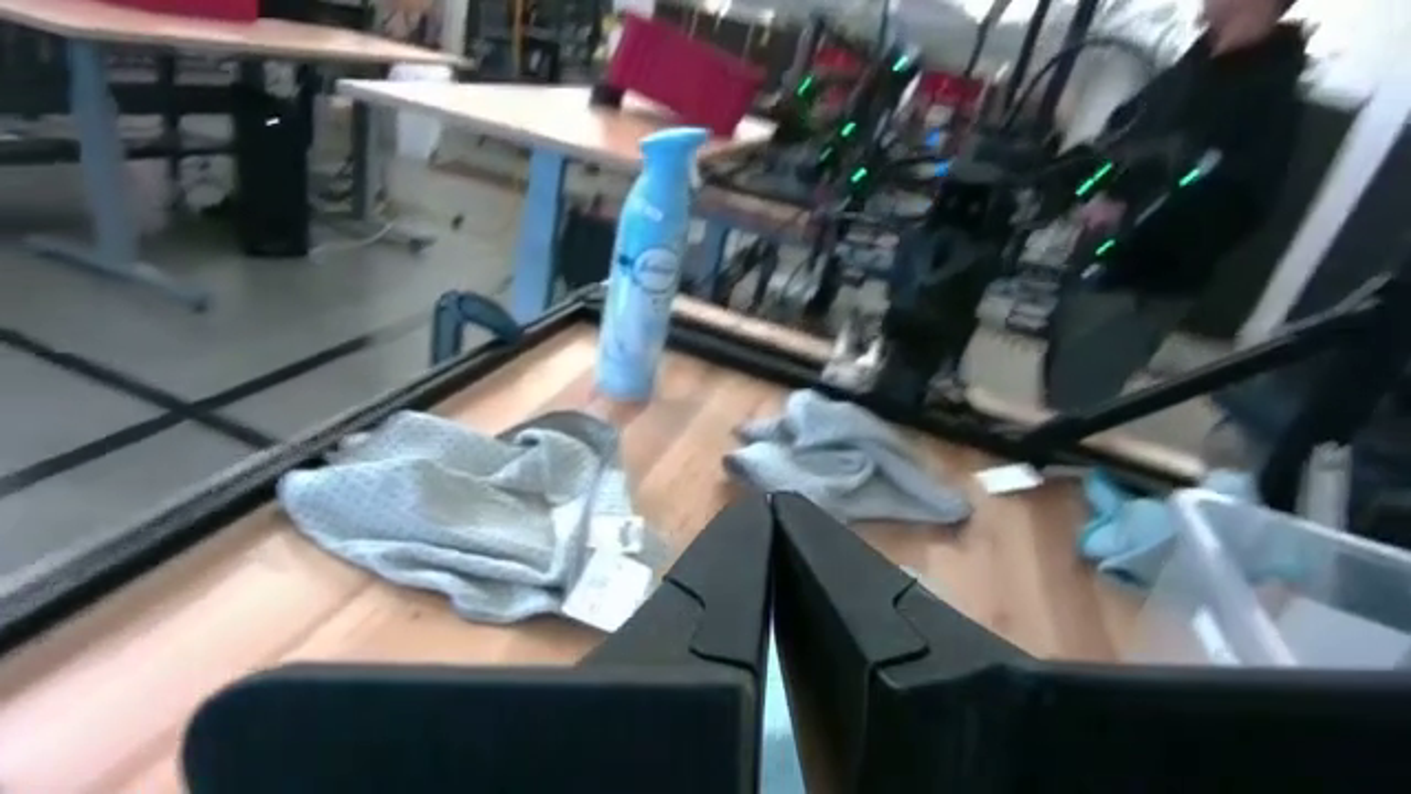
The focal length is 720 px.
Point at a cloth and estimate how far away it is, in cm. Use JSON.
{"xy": [825, 451], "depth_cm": 57.9}
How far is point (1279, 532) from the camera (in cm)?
38.3
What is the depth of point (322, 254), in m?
3.243
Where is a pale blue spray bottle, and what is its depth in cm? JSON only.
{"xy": [649, 250], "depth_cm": 60.6}
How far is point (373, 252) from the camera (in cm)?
342.9
